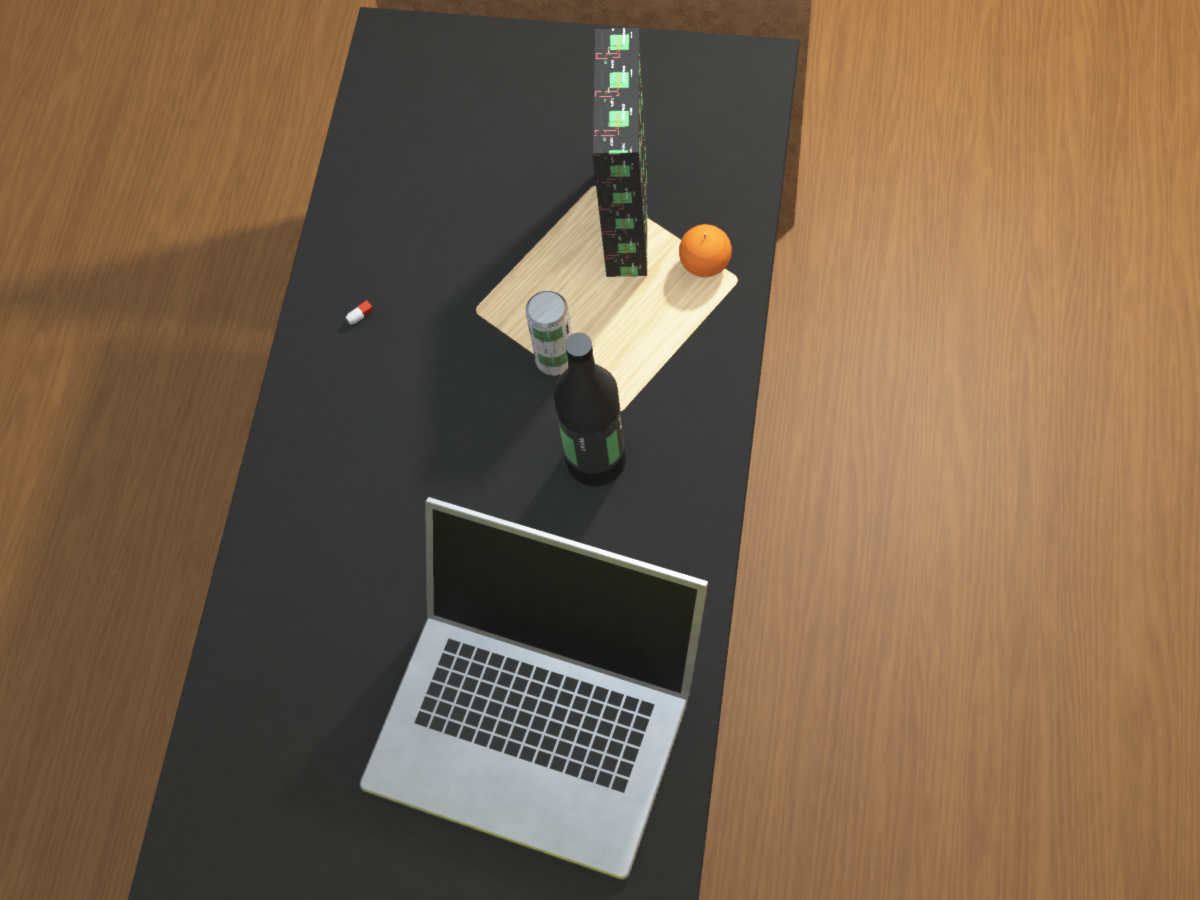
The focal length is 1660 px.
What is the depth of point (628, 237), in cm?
213.0
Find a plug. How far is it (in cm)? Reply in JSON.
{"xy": [359, 313], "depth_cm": 220.4}
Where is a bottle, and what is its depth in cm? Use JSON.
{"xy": [589, 416], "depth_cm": 191.9}
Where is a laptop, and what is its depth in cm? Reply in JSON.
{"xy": [540, 690], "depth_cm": 196.7}
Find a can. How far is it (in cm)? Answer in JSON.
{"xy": [549, 331], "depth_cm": 205.0}
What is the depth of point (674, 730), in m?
1.937
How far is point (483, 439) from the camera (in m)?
2.129
